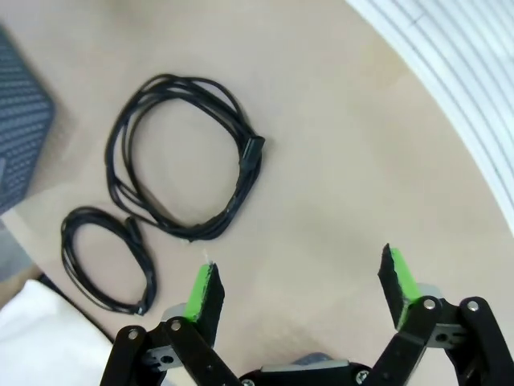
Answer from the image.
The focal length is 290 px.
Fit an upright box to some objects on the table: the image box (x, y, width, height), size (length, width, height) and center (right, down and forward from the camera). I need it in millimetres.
1. coiled black cable: [104, 74, 160, 167]; [186, 165, 32]; [-88, -28, 292] mm

